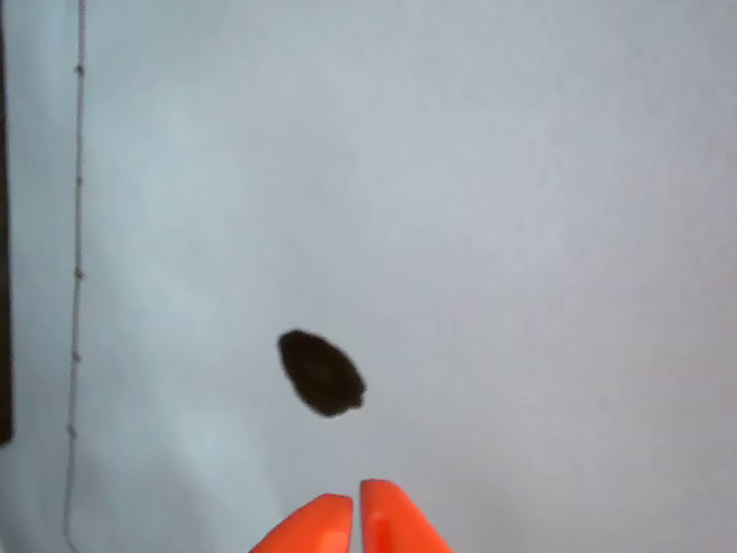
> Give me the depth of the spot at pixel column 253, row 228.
6.0 inches
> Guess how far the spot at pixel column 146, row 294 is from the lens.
7.4 inches
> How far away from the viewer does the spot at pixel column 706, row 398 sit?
4.0 inches
